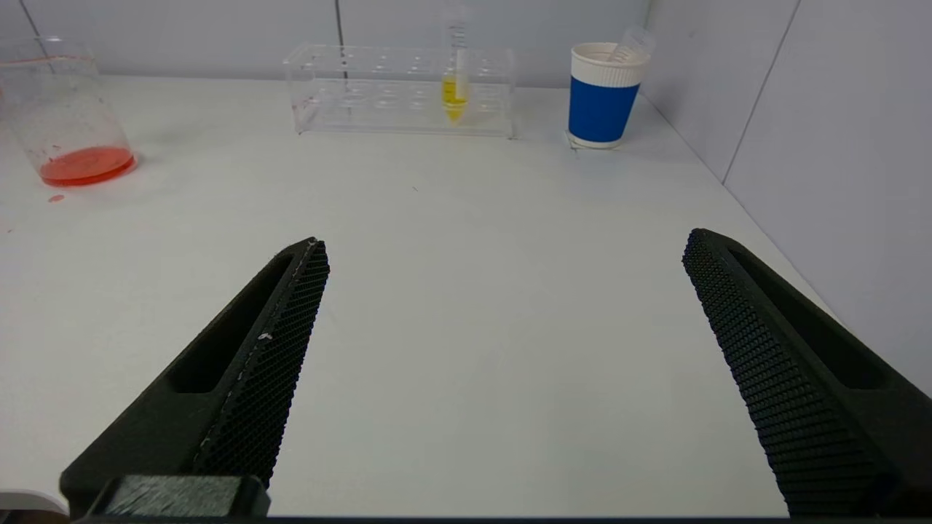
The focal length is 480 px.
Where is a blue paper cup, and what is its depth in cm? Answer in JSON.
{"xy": [606, 81], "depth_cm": 45.3}
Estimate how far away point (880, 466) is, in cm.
6.5
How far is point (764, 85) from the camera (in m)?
0.393
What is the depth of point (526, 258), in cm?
35.2
